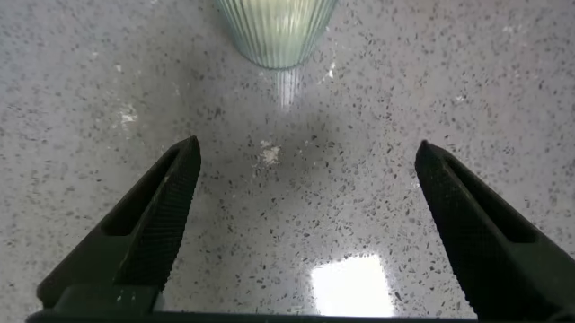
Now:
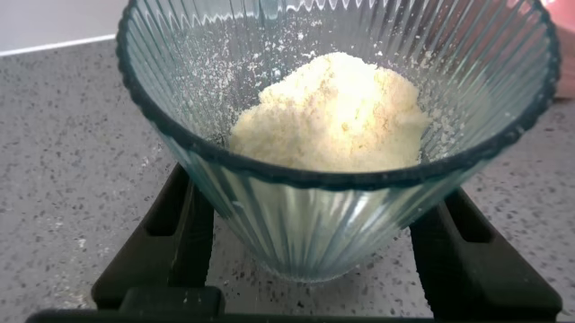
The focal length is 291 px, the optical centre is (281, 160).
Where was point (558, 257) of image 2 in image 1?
[474, 68]
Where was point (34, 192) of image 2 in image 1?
[63, 28]
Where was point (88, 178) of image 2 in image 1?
[106, 14]
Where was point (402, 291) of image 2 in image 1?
[362, 92]
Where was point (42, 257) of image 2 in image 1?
[91, 79]
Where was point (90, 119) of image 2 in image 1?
out of view
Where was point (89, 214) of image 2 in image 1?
[117, 45]
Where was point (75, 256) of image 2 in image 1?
[116, 77]
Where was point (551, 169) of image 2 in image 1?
[493, 0]
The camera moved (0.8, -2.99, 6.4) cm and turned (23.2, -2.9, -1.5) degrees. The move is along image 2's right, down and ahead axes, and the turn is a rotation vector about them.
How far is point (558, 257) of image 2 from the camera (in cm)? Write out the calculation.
In image 1: (474, 68)
Lens distortion: small
Corrected for the turn = (474, 68) rotated by (-23.2, 2.9, 1.5) degrees = (489, 193)
Parallax in x = 489 - 558 = -69 px
Pixels from centre = 489 - 281 = 208 px
Depth = (focal length * move right - pixels from centre * move ahead) / parallax = (291 * 0.8 - 208 * 6.4) / (-69) = (232.8 - 1331.2) / (-69) = -1098.4 / (-69) = 15.9 cm
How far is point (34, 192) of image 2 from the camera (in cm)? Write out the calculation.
In image 1: (63, 28)
Lens distortion: small
Corrected for the turn = (63, 28) rotated by (-23.2, 2.9, 1.5) degrees = (105, 151)
Parallax in x = 105 - 34 = 71 px
Pixels from centre = 105 - 281 = -176 px
Depth = (focal length * move right - pixels from centre * move ahead) / parallax = (291 * 0.8 - (-176) * 6.4) / 71 = (232.8 - (-1126.4)) / 71 = 1359.2 / 71 = 19.1 cm
